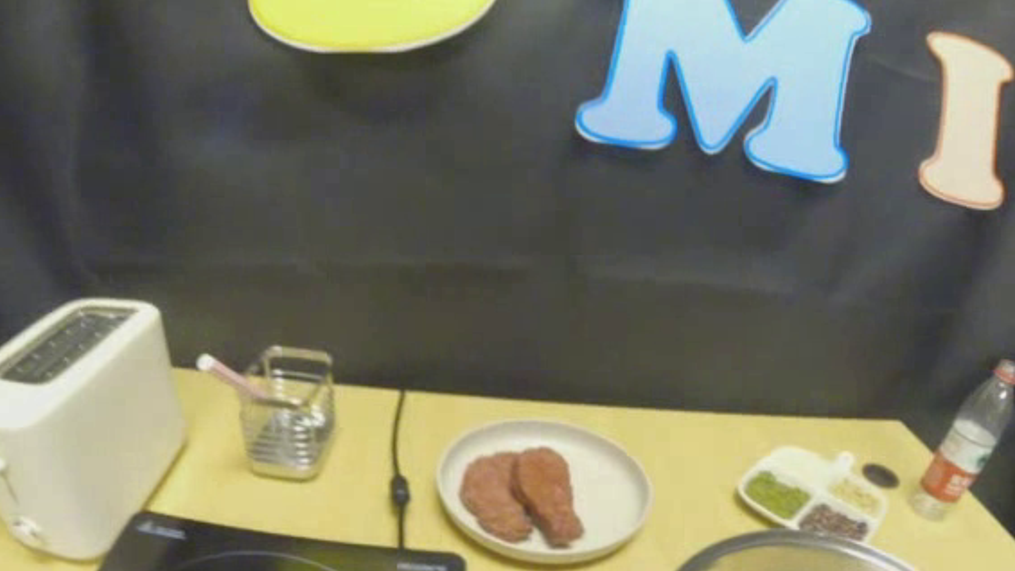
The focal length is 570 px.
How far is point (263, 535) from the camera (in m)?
0.387
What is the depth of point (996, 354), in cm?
89.6
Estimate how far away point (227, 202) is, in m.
0.593
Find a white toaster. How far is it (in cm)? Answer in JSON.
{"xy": [94, 433], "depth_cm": 34.9}
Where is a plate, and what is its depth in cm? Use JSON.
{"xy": [606, 474], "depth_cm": 62.1}
